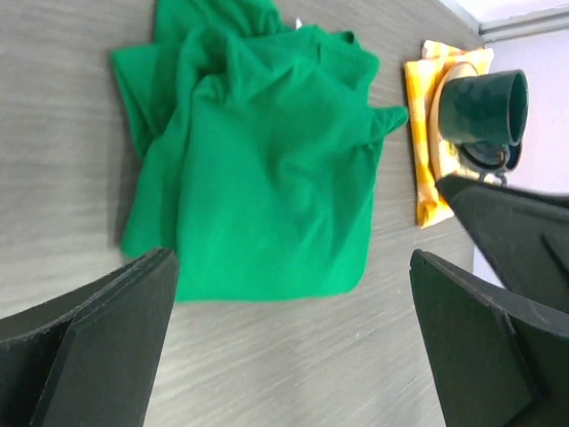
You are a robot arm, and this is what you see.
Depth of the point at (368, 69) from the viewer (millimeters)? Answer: 360 mm.
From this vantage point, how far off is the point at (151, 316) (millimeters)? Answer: 124 mm.
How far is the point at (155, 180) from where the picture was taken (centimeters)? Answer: 22.3 cm.
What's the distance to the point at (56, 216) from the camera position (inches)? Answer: 8.4 in.
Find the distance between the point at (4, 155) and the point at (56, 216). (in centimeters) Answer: 3.7 cm.
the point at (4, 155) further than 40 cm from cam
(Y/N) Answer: N.
